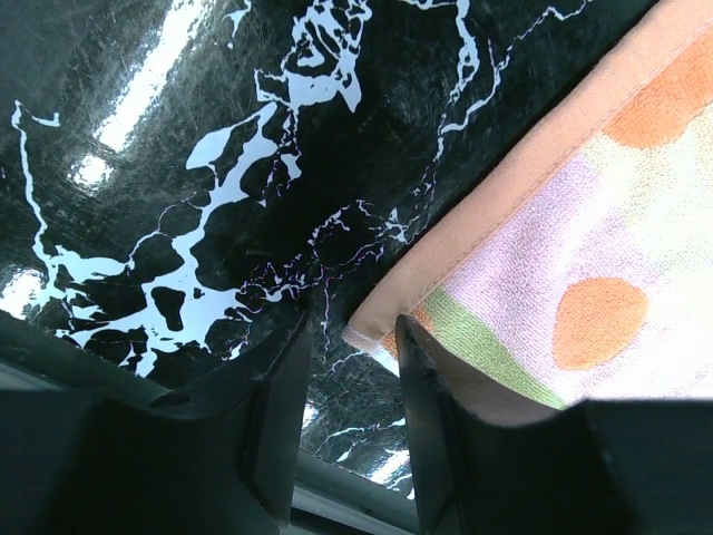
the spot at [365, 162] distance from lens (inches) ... 5.0
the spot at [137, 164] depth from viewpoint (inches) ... 4.7
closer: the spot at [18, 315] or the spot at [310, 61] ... spot at [310, 61]
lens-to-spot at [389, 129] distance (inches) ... 4.9
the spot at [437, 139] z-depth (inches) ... 5.0
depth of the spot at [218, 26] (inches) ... 4.2
